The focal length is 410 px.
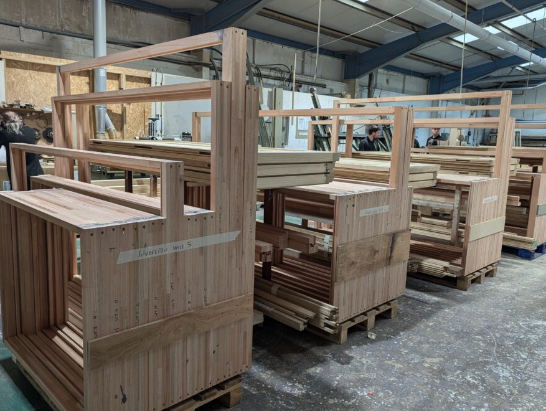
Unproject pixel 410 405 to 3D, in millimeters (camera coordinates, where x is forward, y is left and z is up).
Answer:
(2880, -951, -1381)

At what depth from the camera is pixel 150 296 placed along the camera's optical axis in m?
2.22

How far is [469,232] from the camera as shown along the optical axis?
5.06 m

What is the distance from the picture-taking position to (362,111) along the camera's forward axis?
3.74 m

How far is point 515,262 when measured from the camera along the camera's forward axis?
21.7 ft

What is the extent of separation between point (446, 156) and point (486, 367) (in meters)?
3.40

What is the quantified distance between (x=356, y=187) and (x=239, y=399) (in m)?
2.13

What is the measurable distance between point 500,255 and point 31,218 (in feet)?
21.2

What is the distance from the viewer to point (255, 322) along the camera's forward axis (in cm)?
322

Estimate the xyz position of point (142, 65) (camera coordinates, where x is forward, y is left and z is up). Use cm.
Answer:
(986, 318, 342)

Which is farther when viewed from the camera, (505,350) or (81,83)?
(81,83)

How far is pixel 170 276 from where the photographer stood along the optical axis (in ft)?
7.51

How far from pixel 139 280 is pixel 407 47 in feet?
44.1

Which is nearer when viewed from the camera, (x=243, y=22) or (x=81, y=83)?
(x=81, y=83)

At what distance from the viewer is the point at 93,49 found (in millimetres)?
7829

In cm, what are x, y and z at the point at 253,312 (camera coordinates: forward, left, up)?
(328, 16, -85)

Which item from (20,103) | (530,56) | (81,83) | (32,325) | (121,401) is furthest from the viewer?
(530,56)

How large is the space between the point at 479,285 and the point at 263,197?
3089 millimetres

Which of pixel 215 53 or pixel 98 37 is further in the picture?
pixel 215 53

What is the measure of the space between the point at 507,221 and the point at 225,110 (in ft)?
22.5

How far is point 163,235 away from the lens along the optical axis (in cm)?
220

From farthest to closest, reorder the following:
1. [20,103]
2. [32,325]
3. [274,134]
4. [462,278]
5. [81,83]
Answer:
[274,134], [81,83], [20,103], [462,278], [32,325]

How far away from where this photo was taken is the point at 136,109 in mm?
9070
